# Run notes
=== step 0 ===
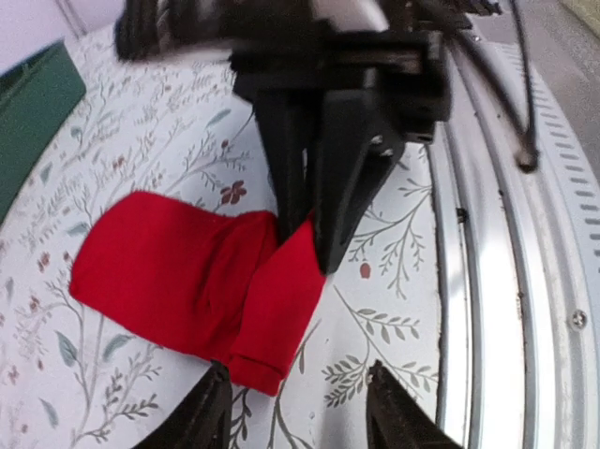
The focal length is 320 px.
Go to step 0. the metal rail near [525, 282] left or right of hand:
right
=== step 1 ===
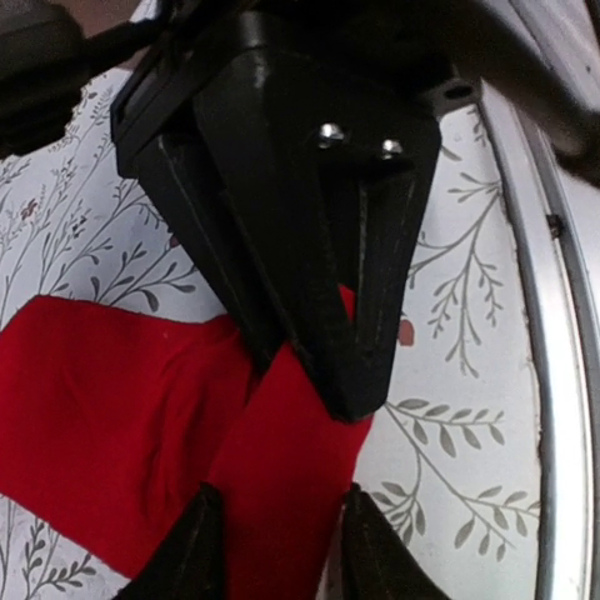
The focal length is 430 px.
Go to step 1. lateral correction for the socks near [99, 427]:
left by 0.06 metres
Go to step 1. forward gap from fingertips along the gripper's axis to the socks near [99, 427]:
0.04 metres
